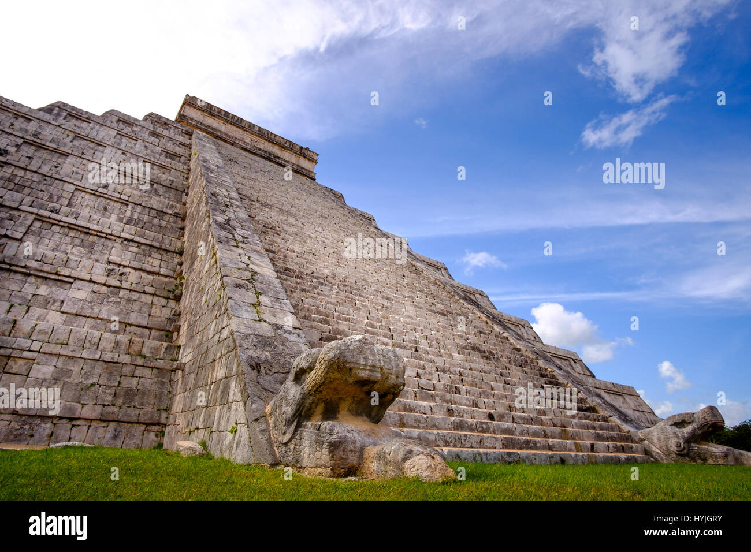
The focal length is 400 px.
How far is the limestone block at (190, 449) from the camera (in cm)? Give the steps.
Edge pixels: (175, 449), (204, 449)
Real size ≈ 31.6 cm
Size in the image = 204 - 175 = 29 px
Distance = focal length * real size / size in the image = 400 * 31.6 / 29 = 435.9 cm
